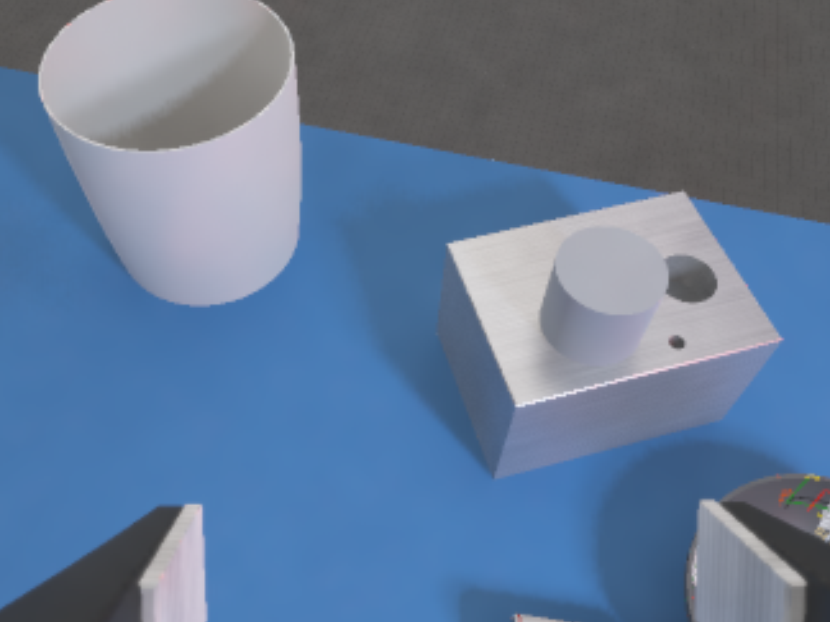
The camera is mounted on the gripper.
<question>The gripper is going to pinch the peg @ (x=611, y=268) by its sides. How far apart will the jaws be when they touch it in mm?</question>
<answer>40</answer>
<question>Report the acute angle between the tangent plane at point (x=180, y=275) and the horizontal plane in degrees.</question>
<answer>85</answer>
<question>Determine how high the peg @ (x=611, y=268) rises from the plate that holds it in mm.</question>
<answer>35</answer>
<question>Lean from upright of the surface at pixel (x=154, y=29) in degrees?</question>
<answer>1</answer>
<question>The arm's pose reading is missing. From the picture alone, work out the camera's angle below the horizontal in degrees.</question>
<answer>56</answer>
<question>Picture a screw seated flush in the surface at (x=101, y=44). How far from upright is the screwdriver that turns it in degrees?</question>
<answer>89</answer>
